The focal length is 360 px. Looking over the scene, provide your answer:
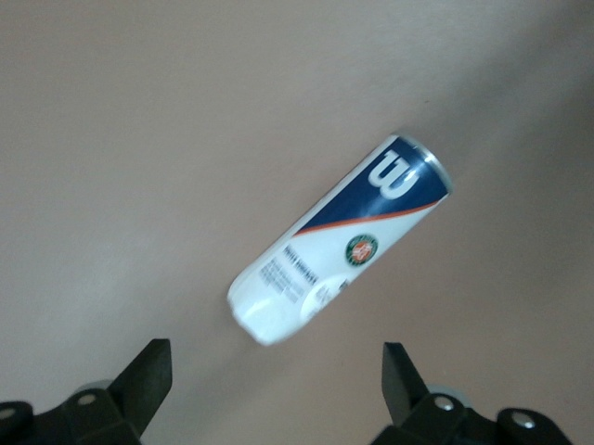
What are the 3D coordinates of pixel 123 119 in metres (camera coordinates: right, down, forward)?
(-0.168, -0.103, 0.341)

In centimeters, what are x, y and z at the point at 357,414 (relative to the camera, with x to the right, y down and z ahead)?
(6.4, 20.8, 39.4)

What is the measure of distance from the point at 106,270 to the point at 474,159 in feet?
1.274

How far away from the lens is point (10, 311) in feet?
1.194

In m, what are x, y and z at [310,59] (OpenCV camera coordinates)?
(0.010, -0.158, 0.340)

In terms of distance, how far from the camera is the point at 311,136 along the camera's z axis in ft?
1.152

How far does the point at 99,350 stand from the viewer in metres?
0.374

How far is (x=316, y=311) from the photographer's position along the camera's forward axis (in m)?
0.315

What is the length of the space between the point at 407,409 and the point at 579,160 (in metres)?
0.375

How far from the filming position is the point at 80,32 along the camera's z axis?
0.327 meters

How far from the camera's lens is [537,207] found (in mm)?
370

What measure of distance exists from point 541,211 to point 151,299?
414 millimetres

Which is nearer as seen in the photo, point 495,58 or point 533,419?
point 533,419

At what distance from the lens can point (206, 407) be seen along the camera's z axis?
38.7 centimetres

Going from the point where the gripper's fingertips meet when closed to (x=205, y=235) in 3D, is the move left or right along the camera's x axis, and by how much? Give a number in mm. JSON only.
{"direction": "left", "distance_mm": 84}

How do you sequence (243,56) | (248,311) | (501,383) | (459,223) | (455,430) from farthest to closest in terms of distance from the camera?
(501,383)
(459,223)
(243,56)
(248,311)
(455,430)

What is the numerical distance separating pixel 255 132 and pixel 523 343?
364mm

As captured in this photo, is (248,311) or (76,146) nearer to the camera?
(248,311)

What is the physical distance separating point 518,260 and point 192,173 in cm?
34.8

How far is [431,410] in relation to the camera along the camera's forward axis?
10.2 cm

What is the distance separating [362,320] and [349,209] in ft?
0.471

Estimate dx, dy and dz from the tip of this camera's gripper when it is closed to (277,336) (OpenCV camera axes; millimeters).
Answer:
(-9, 34, 150)

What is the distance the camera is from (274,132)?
349mm

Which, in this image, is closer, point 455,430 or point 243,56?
point 455,430

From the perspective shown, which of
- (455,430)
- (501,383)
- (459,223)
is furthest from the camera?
(501,383)

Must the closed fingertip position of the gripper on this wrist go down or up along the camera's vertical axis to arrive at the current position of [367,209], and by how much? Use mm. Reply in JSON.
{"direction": "up", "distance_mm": 76}

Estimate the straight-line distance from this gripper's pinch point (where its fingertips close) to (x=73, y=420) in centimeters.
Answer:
8.6
